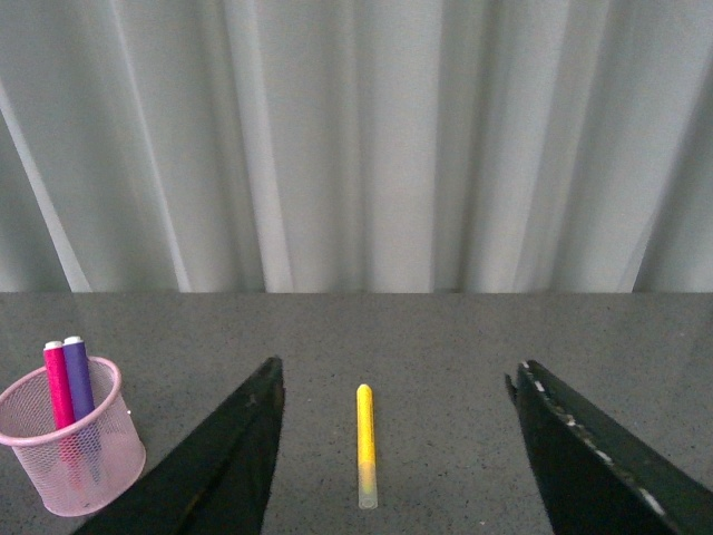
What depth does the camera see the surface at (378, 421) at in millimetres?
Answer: Roughly 432 millimeters
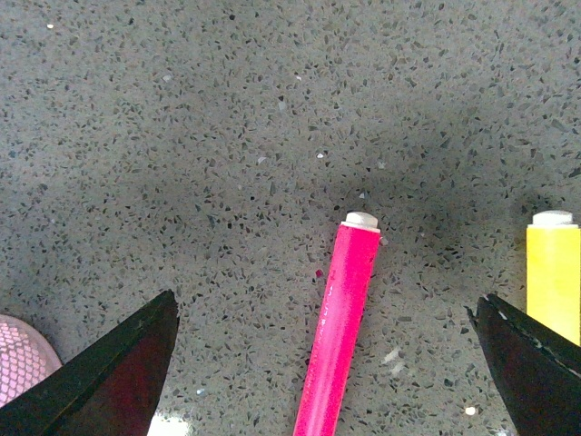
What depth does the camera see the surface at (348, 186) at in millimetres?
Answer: Roughly 141 millimeters
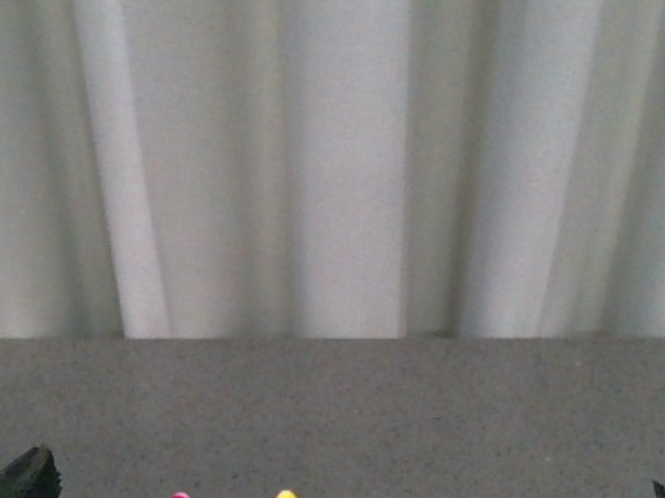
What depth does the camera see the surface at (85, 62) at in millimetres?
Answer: Roughly 559 millimeters
